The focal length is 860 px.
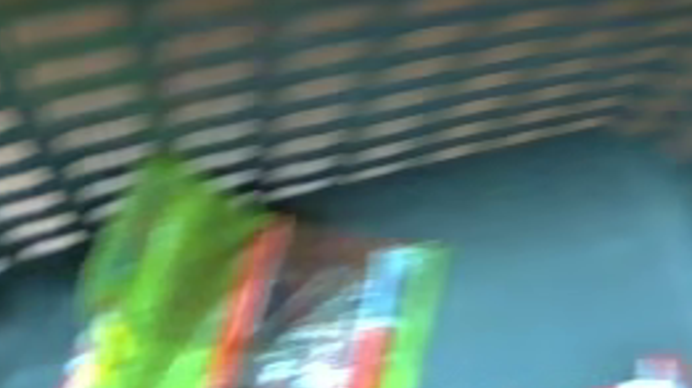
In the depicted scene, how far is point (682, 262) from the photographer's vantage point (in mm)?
413

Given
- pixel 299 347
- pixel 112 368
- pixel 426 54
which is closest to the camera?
pixel 426 54

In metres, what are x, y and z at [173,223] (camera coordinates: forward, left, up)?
(0.343, 0.067, -0.011)

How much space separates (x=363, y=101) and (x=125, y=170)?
0.087 meters

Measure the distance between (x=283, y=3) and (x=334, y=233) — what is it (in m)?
0.173

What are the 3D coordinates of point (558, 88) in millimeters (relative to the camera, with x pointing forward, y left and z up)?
(349, -89, 44)

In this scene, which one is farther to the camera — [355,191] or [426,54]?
[355,191]

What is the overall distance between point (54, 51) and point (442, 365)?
0.749 feet

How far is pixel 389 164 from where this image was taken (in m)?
0.380

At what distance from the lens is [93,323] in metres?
0.342

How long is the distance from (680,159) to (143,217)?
256mm

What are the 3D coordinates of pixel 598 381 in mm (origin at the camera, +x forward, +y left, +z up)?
(392, -117, -87)

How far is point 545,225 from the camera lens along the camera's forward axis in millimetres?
408

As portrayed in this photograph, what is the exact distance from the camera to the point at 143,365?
1.124 feet

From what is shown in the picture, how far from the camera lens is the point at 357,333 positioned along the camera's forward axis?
1.261ft

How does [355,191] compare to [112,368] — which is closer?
[112,368]

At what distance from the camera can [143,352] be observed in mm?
341

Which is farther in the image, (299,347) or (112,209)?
(299,347)

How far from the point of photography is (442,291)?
0.394m

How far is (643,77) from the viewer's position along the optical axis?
0.367m

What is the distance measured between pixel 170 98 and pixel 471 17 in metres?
0.098

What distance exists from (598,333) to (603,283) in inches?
0.96

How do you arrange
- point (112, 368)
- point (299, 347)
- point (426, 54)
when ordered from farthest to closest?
point (299, 347)
point (112, 368)
point (426, 54)
